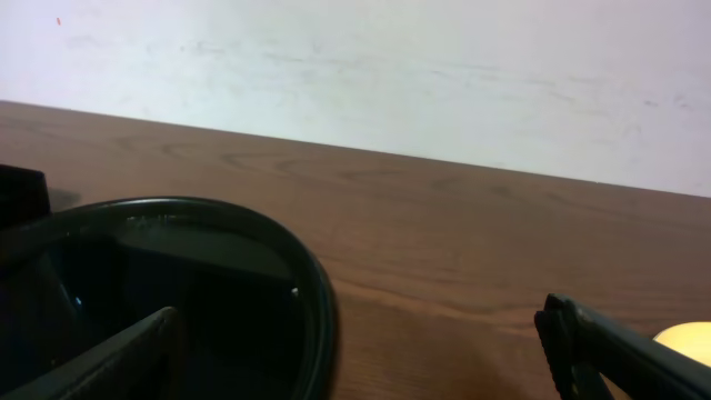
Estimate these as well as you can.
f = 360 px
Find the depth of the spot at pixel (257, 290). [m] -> Maybe 0.325 meters.
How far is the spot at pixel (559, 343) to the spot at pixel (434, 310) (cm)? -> The distance is about 24.5 centimeters.
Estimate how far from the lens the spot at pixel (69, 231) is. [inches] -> About 14.6 inches from the camera.
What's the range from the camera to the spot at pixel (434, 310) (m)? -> Maybe 0.322 meters.
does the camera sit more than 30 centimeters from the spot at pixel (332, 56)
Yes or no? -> yes
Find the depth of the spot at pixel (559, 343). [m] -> 0.087 meters from the camera.
